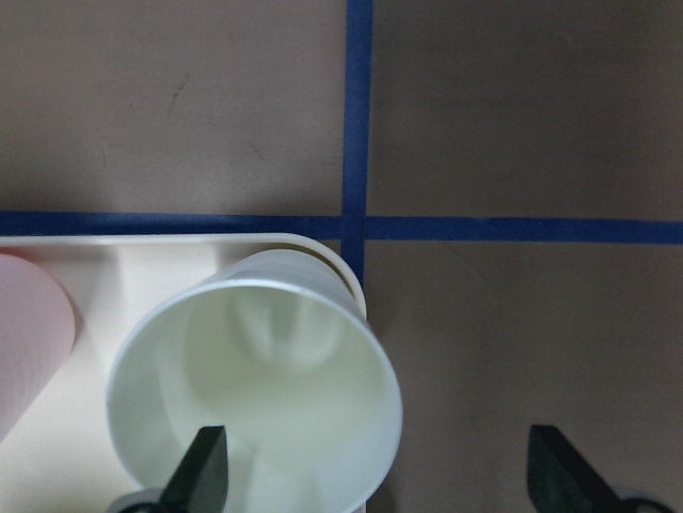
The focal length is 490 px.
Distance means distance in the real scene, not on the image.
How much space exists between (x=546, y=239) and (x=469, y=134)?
0.056m

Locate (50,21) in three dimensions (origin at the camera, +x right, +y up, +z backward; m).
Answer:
(-0.110, 0.087, -0.182)

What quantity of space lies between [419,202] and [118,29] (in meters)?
0.132

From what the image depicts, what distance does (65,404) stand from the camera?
0.217 m

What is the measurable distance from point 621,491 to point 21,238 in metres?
0.287

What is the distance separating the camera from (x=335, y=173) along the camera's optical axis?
198 millimetres

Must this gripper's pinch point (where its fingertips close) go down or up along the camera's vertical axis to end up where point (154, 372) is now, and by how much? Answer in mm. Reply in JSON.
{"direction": "up", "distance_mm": 21}

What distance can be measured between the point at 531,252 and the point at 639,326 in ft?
0.201

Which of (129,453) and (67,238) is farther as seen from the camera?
(67,238)

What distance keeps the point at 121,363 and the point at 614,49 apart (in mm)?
206

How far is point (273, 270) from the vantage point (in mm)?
150

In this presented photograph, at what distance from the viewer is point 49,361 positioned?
186mm

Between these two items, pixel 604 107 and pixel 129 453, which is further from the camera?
pixel 604 107

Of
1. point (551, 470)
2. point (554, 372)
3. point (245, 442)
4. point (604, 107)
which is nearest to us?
point (551, 470)

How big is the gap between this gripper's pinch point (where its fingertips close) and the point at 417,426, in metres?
0.072

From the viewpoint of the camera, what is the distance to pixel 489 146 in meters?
0.197

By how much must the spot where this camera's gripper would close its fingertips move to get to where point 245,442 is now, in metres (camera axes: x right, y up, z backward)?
(-0.047, -0.007, -0.013)

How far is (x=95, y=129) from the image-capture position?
0.192 m

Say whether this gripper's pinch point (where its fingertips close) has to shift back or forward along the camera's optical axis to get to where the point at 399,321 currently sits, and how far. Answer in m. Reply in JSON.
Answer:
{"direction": "forward", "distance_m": 0.053}

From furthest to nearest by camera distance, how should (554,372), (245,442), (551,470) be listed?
(554,372)
(245,442)
(551,470)

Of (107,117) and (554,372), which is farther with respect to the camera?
(554,372)

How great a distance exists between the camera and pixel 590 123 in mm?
196

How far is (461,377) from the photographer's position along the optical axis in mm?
221

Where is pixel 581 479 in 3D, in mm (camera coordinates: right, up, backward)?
(55, -52, -116)

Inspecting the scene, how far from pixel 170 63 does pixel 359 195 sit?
8.8cm

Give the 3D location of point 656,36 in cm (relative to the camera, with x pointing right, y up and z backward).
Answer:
(12.0, 8.4, -18.9)

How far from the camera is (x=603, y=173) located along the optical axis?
201 millimetres
